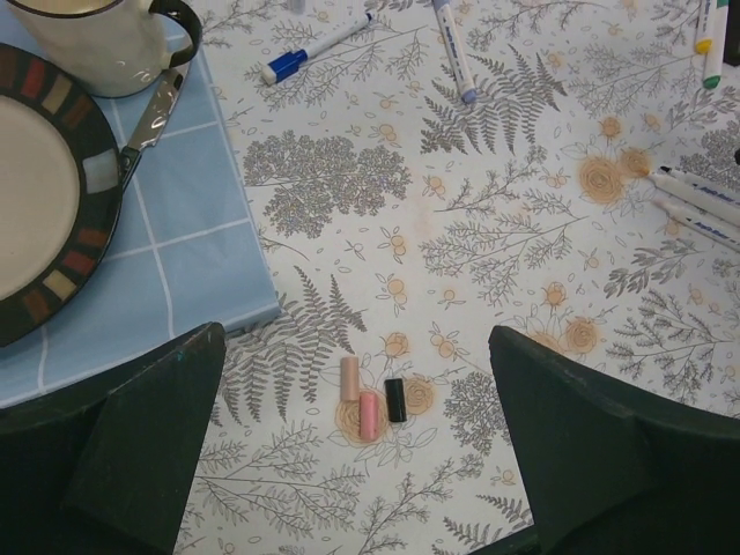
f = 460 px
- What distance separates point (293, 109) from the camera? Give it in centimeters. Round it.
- 37 centimeters.
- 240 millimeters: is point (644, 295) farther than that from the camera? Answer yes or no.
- Yes.
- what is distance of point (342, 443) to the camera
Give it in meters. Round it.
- 0.32 meters.
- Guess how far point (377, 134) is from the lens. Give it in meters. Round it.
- 0.37 meters.
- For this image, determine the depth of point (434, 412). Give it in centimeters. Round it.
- 33 centimeters.
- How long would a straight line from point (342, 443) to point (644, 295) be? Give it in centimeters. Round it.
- 28 centimeters.
